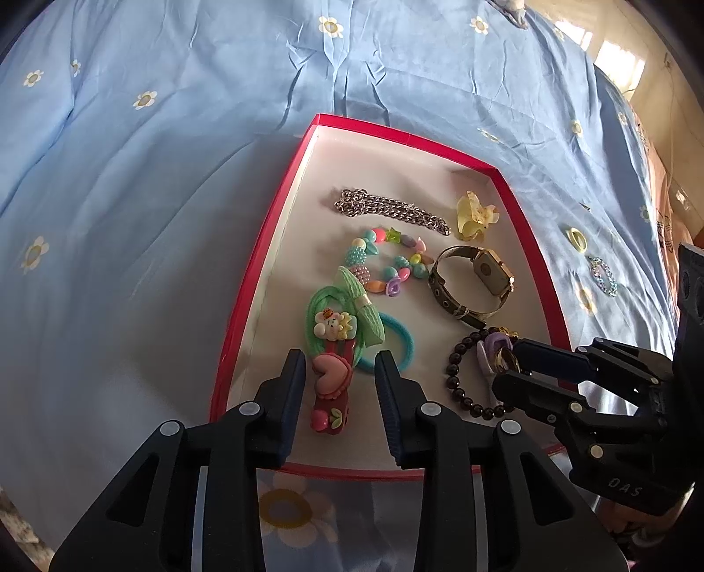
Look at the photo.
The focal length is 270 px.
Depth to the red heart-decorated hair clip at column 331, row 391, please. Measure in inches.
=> 4.4
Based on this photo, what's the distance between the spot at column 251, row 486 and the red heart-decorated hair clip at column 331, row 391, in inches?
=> 2.5
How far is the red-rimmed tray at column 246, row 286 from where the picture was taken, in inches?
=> 4.7
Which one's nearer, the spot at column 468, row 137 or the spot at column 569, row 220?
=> spot at column 569, row 220
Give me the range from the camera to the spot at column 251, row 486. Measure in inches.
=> 2.0
